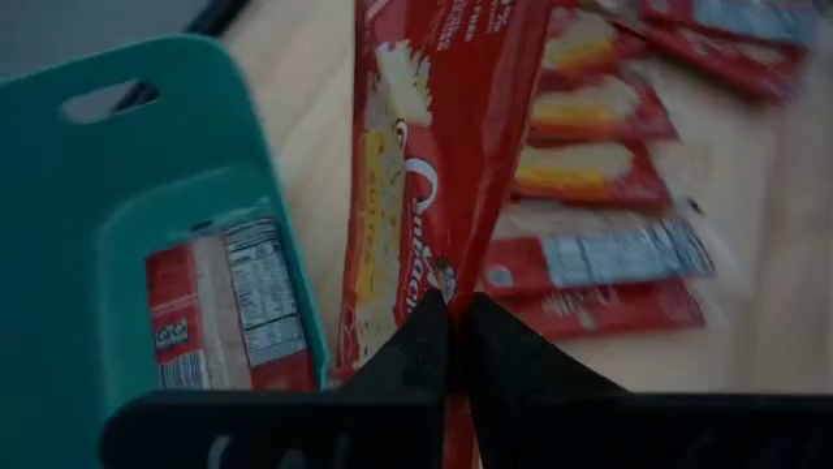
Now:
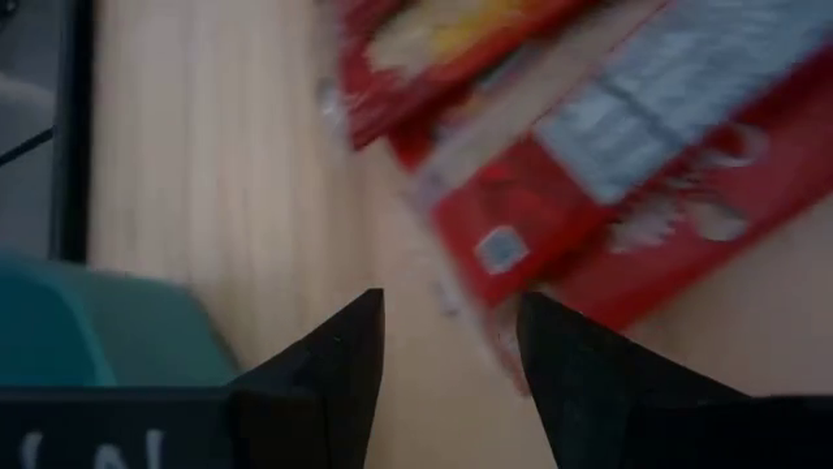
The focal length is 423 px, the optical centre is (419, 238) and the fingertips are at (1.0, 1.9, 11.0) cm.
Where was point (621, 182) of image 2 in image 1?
[564, 282]
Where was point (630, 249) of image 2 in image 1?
[549, 311]
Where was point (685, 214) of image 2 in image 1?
[576, 310]
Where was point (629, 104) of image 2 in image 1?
[583, 254]
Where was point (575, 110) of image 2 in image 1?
[562, 242]
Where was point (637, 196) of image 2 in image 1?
[565, 291]
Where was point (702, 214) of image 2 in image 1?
[582, 314]
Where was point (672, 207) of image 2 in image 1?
[572, 304]
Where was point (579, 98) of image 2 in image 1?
[566, 239]
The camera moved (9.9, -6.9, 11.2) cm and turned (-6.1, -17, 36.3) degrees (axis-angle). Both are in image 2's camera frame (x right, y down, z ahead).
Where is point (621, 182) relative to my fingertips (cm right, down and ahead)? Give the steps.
Same point in image 1: (564, 282)
Lens distortion: small
With the camera's turn undone = (564, 282) rotated by (6.1, 17, -36.3) degrees = (700, 89)
Shift in y = 89 - 182 = -93 px
Pixels from centre = 89 - 238 = -149 px
Depth = (focal length * move down - pixels from centre * move ahead) / shift = (423 * (-6.9) - (-149) * 11.2) / (-93) = (-2918.7 - (-1668.8)) / (-93) = -1249.9 / (-93) = 13.4 cm
Right of the camera = (x - centre x) * depth / focal length = (621 - 419) * 13.4 / 423 = 6.4 cm
Down from the camera = (y - centre y) * depth / focal length = (182 - 238) * 13.4 / 423 = -1.8 cm
Offset = (right, down, depth) - fingertips = (6.4, -1.8, 13.4) - (1.0, 1.9, 11.0) = (5.4, -3.7, 2.4) cm
Would closing now pinch that exact spot? no
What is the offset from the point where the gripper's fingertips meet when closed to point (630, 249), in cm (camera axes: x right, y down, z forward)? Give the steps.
Same point in image 1: (549, 311)
Lens distortion: small
With the camera's turn undone = (549, 311) rotated by (6.1, 17, -36.3) degrees = (704, 128)
Shift in y = 128 - 249 = -121 px
Pixels from centre = 128 - 238 = -110 px
Depth = (focal length * move down - pixels from centre * move ahead) / shift = (423 * (-6.9) - (-110) * 11.2) / (-121) = (-2918.7 - (-1232)) / (-121) = -1686.7 / (-121) = 13.9 cm
Right of the camera = (x - centre x) * depth / focal length = (630 - 419) * 13.9 / 423 = 6.9 cm
Down from the camera = (y - centre y) * depth / focal length = (249 - 238) * 13.9 / 423 = 0.4 cm
Offset = (right, down, depth) - fingertips = (6.9, 0.4, 13.9) - (1.0, 1.9, 11.0) = (5.9, -1.5, 2.9) cm
Would closing now pinch that exact spot? no
